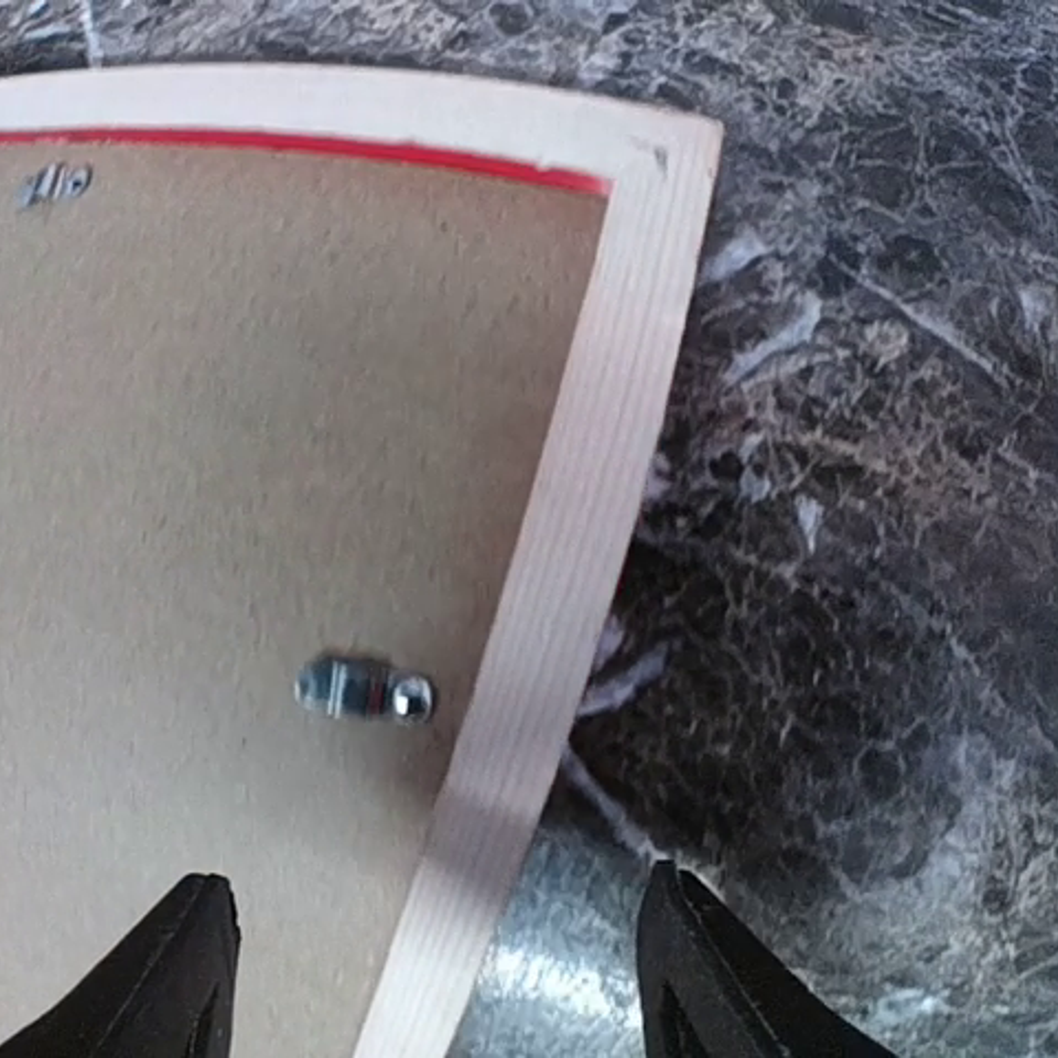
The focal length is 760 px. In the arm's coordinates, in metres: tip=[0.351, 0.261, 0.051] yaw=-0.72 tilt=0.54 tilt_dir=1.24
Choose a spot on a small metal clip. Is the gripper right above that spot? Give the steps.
Small metal clip: at (362, 688)
Where the gripper would land: (476, 840)
Gap right in the image ≈ -0.020 m
Gap up in the image ≈ 0.027 m
Image right, in the arm's axes = (cos(yaw), sin(yaw)) = (cos(-0.72), sin(-0.72)) = (0.752, -0.659)
Image up, in the arm's axes = (-sin(yaw), cos(yaw)) = (0.659, 0.752)
Move = gap right × image right + gap up × image up = -0.020 × (0.752, -0.659) + 0.027 × (0.659, 0.752) = (0.003, 0.033) m
Goal = tip + move = (0.351, 0.261) + (0.003, 0.033) = (0.354, 0.294) m
Length of the move = √(0.003² + 0.033²) = 0.033 m
Lined up (within 0.02 m)? 0.033 ≥ 0.02, so no
